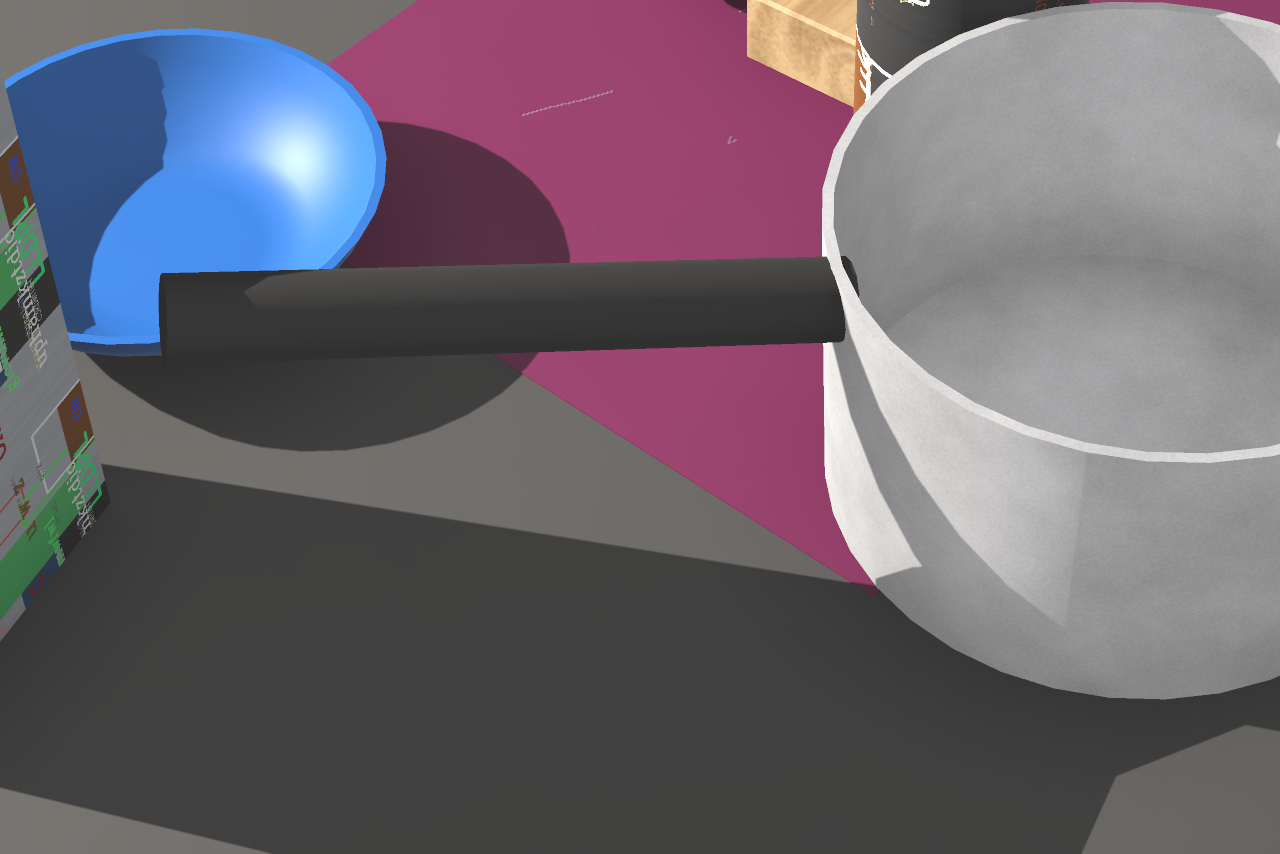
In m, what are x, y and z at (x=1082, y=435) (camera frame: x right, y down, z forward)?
(0.124, 0.002, 0.797)

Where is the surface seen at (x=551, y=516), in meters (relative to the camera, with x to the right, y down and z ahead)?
(-0.024, 0.025, 0.789)

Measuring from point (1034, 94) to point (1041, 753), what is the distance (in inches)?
7.47

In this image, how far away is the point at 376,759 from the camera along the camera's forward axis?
73.5 centimetres

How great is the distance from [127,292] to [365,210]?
0.079 meters

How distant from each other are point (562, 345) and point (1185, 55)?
209 mm

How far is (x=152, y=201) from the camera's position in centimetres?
87.4

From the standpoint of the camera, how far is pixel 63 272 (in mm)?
854

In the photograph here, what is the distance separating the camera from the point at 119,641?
763mm

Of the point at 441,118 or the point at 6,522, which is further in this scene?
the point at 441,118

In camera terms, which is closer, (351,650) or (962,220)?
(351,650)

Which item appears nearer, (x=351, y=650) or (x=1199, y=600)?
(x=1199, y=600)

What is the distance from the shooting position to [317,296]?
681mm

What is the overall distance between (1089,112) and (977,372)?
8.0 centimetres

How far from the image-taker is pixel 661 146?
890 mm

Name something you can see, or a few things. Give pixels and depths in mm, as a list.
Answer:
- pot [1017,283]: 839 mm

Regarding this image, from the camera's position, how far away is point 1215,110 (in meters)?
0.799

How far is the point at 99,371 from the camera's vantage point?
832 mm
